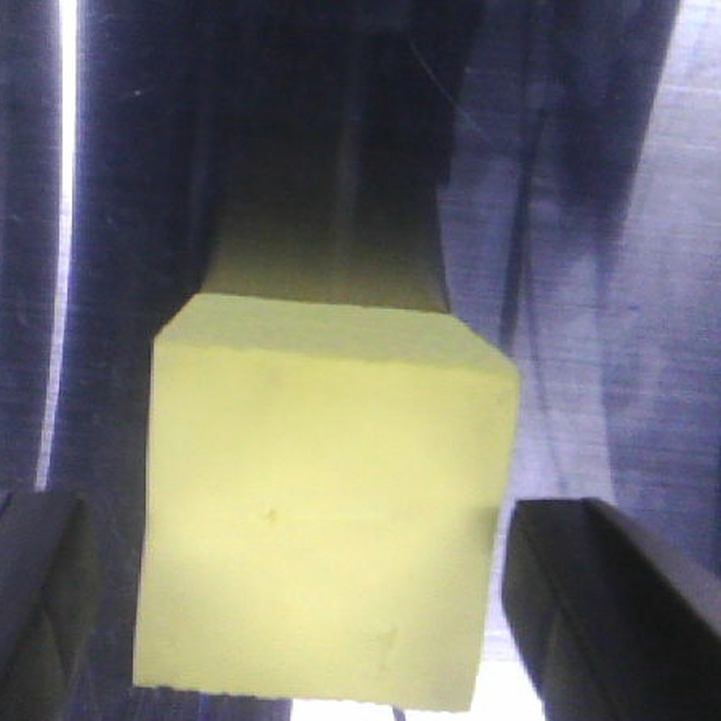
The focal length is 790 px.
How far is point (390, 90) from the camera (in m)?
0.175
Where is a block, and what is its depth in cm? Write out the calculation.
Position in the image: (334, 439)
Edges: (148, 488), (495, 514)
Apparent span = √((495 - 148)² + (514 - 488)²) = 348 px
Real span ≈ 5.5 cm
Distance from the camera = focal length × real span / apparent span = 790 × 5.5 / 348 = 12.5 cm
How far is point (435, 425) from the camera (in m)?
0.123
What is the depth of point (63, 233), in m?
0.184
